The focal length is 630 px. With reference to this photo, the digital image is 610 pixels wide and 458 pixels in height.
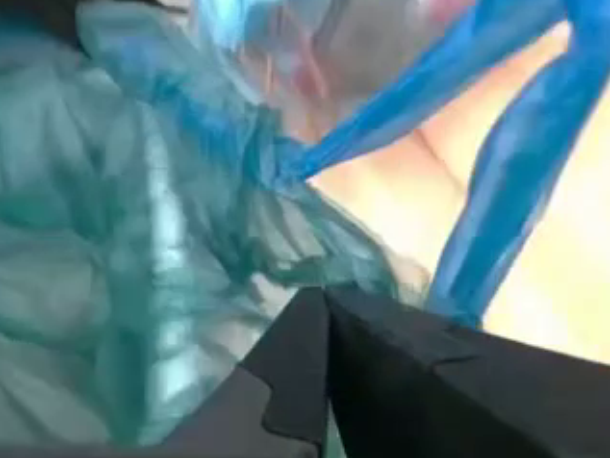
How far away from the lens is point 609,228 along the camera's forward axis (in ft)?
1.26

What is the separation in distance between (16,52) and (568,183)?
346 millimetres

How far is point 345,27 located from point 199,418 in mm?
441

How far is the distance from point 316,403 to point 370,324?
0.067 feet

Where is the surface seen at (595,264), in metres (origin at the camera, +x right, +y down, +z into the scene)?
(0.169, 0.020, 0.377)

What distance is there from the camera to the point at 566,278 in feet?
1.25

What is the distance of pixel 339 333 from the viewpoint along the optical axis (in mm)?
91

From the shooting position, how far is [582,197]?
1.323 feet

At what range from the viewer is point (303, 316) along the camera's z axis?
0.299 ft

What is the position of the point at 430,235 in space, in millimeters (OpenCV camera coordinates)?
(84, 4, 432)

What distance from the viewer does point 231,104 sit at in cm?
15.8

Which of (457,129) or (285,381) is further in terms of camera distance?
(457,129)

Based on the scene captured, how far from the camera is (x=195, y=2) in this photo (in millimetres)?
531

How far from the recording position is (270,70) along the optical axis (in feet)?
1.60

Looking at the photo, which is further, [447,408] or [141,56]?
[141,56]

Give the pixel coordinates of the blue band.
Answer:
[462,266]

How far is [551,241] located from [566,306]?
4.5cm
